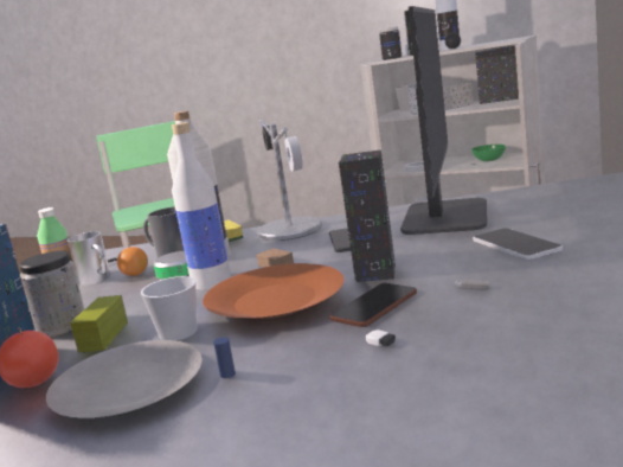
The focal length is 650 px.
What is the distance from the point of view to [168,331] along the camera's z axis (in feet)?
3.217

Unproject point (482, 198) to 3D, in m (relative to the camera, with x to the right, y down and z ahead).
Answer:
(0.380, -0.078, 1.477)

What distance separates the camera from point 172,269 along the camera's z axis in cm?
126.2

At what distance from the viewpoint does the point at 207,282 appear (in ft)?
3.901

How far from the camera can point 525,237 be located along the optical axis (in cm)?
118.5

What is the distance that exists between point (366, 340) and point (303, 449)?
9.54 inches

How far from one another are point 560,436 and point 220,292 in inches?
24.60

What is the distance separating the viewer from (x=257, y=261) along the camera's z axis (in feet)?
4.300

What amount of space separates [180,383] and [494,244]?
24.63 inches

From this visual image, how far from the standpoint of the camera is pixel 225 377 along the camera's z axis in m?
0.847

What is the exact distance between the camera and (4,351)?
87.3 cm

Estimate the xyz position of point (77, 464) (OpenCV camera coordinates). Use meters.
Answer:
(-0.255, 0.251, 0.704)

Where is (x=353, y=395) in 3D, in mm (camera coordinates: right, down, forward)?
(48, 187, 764)

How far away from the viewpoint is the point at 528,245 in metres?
1.141

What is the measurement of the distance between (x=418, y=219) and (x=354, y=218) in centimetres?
34.2

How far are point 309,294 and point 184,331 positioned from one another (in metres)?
0.218

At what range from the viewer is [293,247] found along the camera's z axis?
1.369m
